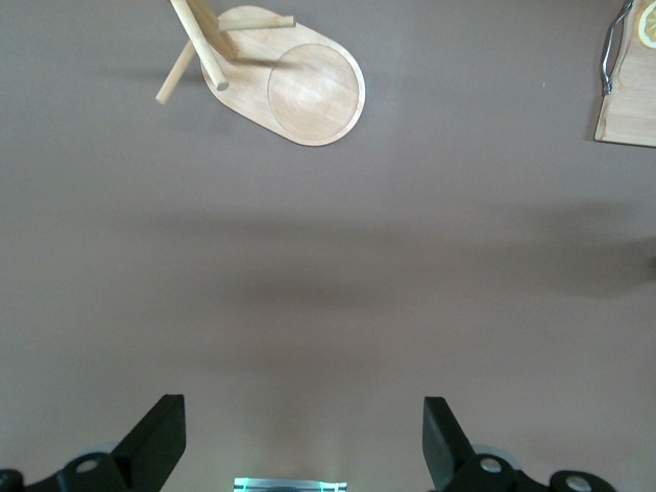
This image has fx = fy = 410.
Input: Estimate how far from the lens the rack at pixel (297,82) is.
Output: 52.4 cm
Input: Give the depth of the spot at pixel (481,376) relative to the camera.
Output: 66.4 cm
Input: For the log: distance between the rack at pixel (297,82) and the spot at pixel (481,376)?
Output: 53.8 cm
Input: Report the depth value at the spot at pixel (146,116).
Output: 52.9 cm
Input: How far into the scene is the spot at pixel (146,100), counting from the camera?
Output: 52.4 cm
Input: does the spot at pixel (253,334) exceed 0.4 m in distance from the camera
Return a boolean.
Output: true
